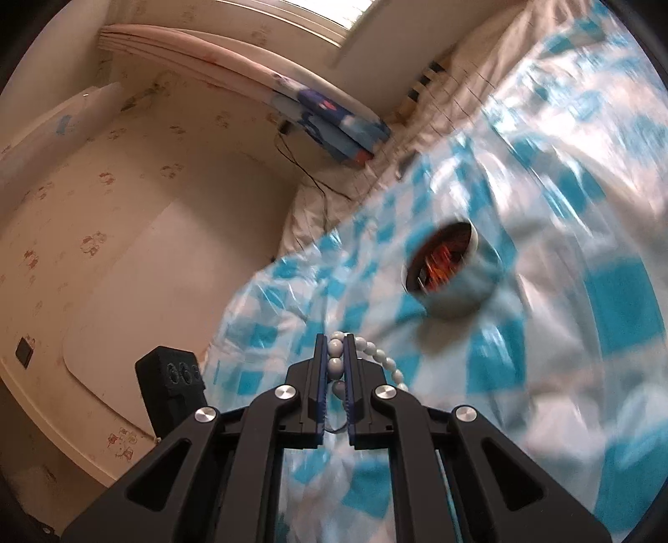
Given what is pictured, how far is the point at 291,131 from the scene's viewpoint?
41.26 inches

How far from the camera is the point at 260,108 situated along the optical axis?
1.03 meters

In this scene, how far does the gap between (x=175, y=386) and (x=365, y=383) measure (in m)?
0.16

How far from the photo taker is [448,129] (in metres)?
0.52

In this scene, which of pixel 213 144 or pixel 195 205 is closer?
pixel 195 205

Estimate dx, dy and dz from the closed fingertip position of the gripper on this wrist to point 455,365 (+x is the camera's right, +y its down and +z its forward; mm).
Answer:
(97, 33, 56)

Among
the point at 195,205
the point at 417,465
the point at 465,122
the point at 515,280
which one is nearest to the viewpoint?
the point at 417,465

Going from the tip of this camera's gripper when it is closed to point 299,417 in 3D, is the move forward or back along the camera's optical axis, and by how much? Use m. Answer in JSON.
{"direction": "back", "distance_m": 0.058}

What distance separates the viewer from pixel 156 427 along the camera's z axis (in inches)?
5.24

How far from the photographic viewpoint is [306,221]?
0.85 meters

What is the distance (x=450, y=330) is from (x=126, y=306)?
3.129 ft

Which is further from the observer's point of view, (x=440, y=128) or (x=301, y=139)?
(x=301, y=139)

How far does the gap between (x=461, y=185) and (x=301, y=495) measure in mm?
468

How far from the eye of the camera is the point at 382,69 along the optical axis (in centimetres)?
74.2

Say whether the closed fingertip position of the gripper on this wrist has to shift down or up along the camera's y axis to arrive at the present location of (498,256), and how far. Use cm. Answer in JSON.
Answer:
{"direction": "up", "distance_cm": 5.9}

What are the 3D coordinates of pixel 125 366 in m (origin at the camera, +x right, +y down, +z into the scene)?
(-0.686, 0.283, 0.597)

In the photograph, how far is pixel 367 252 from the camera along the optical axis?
52.9 centimetres

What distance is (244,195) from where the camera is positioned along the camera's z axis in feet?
3.76

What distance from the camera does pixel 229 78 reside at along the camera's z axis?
2.413ft

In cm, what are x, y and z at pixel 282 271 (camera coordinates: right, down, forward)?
(-13.9, -2.3, 65.9)

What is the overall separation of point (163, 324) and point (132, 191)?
0.64 meters

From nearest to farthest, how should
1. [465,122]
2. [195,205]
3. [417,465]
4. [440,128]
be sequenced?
[417,465]
[465,122]
[440,128]
[195,205]

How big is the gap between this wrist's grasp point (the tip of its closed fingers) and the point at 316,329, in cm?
34.3

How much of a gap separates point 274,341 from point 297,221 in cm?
48.6

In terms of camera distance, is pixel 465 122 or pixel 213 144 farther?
pixel 213 144

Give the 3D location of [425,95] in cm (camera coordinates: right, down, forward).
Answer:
(30.7, -62.9, 66.9)

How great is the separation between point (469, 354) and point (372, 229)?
0.44 m
